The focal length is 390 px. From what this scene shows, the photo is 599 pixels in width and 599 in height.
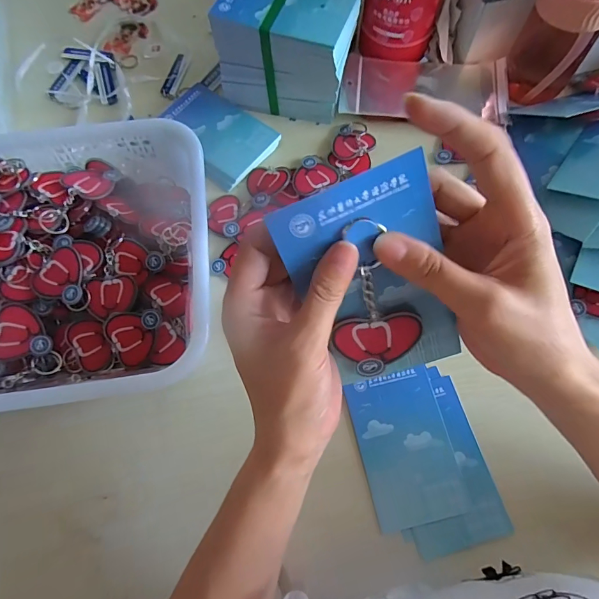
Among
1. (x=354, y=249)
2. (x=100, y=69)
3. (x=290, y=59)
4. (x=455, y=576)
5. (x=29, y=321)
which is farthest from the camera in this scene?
(x=100, y=69)

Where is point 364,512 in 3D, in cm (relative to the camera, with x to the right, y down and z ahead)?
(5.5, 18.2, 33.5)

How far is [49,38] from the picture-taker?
0.544 metres

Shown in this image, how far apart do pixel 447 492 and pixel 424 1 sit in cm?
50.6

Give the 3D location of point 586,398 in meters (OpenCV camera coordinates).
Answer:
(0.143, 0.049, 0.196)

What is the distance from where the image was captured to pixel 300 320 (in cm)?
19.0

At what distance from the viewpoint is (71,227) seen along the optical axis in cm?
39.0

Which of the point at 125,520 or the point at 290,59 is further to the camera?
the point at 290,59

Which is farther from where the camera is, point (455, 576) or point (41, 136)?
point (41, 136)

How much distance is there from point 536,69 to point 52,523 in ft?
2.291

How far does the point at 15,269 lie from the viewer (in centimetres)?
37.4

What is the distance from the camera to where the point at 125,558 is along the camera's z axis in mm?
335

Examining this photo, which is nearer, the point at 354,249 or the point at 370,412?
the point at 354,249

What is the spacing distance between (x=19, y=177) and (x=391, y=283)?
0.390 m

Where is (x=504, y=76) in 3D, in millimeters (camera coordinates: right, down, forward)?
(246, -267, 471)

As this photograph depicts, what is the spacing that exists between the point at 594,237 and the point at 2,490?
595 mm

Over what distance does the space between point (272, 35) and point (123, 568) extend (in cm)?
51.0

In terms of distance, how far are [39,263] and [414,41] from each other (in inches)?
19.25

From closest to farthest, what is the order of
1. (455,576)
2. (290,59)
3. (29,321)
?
(455,576)
(29,321)
(290,59)

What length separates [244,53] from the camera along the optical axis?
0.422 metres

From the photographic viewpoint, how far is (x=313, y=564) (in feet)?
1.023

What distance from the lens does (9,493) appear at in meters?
0.348

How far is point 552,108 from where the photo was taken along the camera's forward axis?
44.9cm
